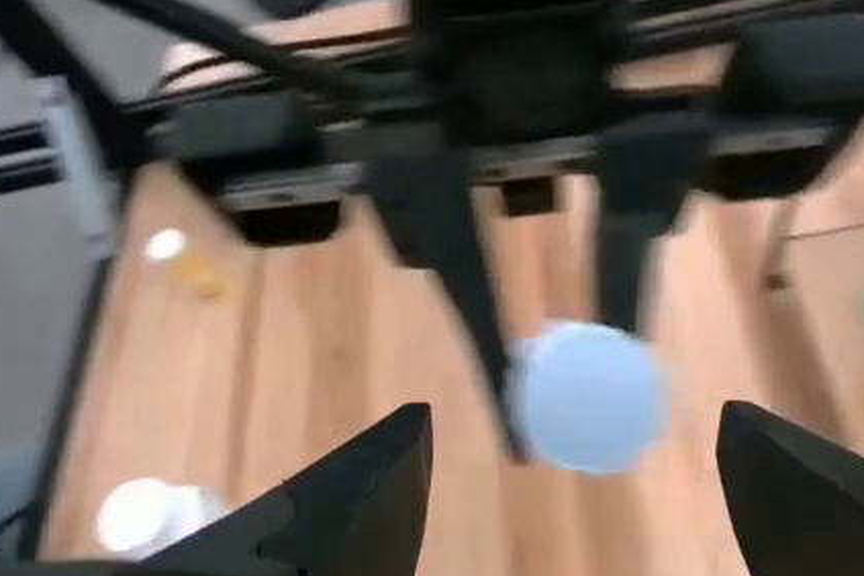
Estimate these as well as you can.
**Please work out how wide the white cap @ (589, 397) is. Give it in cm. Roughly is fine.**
3 cm

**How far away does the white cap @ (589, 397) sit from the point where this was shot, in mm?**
114 mm

